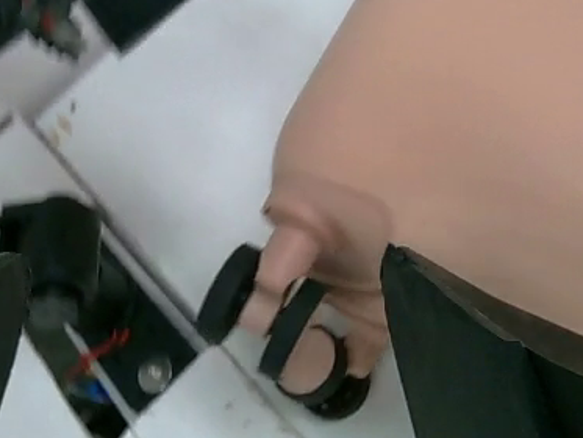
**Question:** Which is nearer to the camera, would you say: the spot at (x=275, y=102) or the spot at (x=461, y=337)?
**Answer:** the spot at (x=461, y=337)

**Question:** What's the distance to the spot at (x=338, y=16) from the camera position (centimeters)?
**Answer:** about 61.9 centimeters

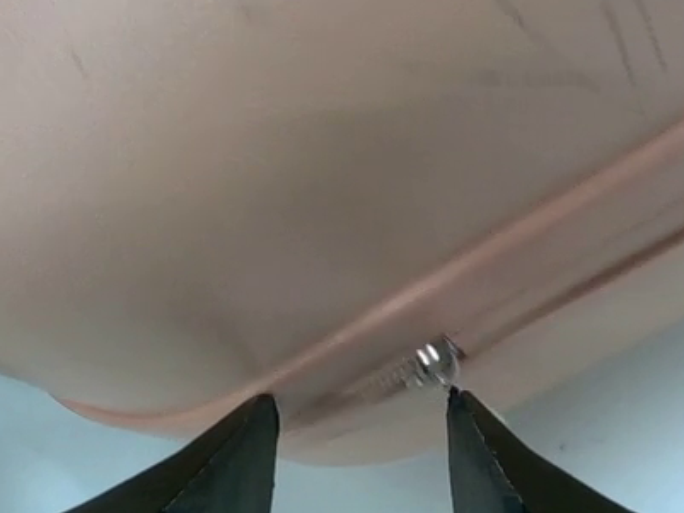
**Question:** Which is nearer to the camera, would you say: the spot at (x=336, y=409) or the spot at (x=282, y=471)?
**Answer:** the spot at (x=336, y=409)

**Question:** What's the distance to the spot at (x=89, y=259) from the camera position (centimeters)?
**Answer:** about 11.9 centimeters

